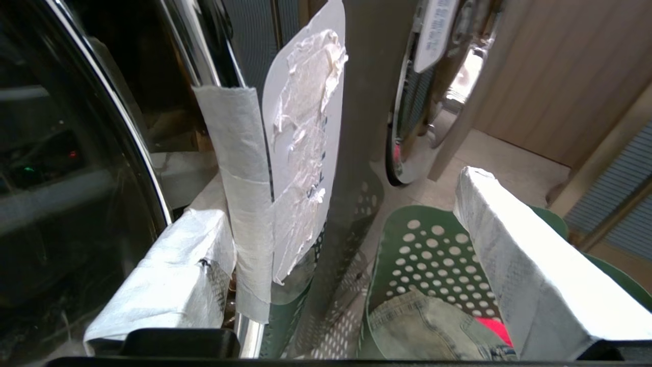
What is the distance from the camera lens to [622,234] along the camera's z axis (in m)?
0.764

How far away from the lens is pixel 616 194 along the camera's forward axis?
2.390 ft

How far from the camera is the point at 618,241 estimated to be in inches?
30.44

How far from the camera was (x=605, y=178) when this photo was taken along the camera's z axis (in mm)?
722

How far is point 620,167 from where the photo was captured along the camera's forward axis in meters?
0.701

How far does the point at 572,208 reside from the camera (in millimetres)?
777

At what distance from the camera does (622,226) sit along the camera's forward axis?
29.66 inches

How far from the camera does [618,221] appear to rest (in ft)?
2.459
